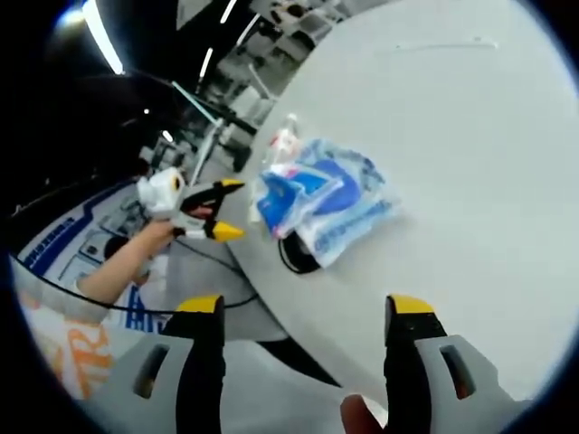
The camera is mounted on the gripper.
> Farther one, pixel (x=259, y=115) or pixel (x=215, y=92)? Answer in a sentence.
Pixel (x=215, y=92) is deeper.
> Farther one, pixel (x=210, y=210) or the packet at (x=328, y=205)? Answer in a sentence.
Pixel (x=210, y=210) is deeper.
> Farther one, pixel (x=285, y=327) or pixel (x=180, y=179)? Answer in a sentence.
Pixel (x=180, y=179) is deeper.
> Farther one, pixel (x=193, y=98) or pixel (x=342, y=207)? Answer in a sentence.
Pixel (x=193, y=98) is deeper.
